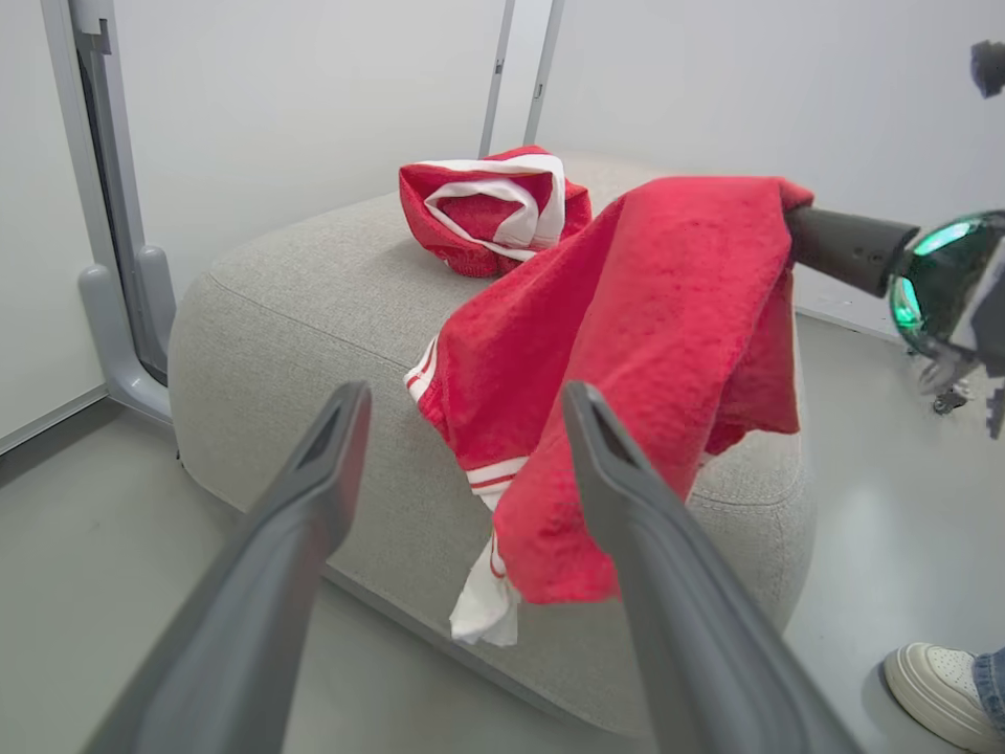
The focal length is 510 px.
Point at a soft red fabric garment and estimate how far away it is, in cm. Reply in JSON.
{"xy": [490, 195], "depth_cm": 38.1}
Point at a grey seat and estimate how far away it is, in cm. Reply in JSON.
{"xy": [318, 307], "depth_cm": 40.6}
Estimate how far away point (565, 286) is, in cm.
24.0
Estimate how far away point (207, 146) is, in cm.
68.5
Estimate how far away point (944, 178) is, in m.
1.065
